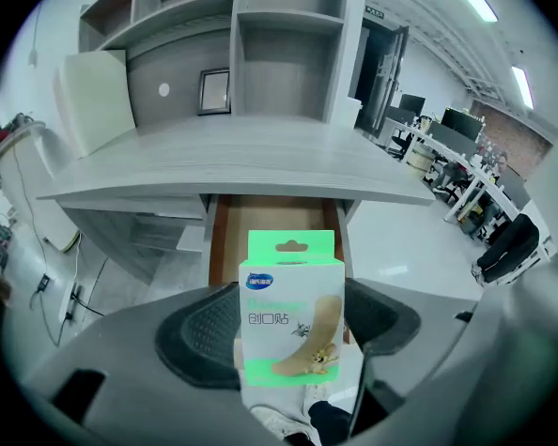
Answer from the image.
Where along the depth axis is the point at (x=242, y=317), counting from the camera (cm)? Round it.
Looks like 8 centimeters.
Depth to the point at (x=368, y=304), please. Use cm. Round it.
Maybe 6 centimeters.
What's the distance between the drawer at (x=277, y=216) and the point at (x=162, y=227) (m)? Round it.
It comes to 0.65 meters.
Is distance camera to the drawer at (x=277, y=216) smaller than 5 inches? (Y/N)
N
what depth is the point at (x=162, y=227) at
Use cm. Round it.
Close to 59 centimeters.
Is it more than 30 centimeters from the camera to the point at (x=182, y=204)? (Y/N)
N
